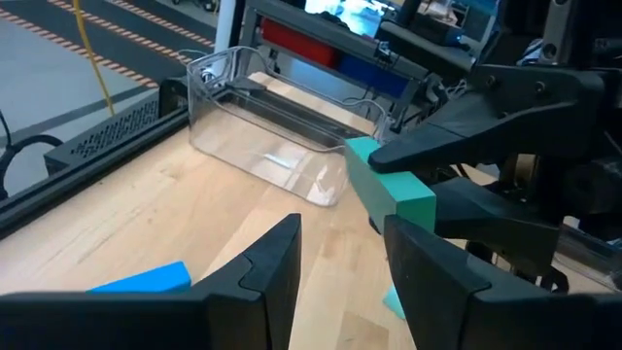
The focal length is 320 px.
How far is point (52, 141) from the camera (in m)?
1.138
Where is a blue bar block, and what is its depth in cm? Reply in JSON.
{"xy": [167, 278], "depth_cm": 26.9}
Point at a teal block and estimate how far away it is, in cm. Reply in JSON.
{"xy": [394, 193], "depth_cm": 11.0}
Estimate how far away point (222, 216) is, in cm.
36.0
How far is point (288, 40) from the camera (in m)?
2.249
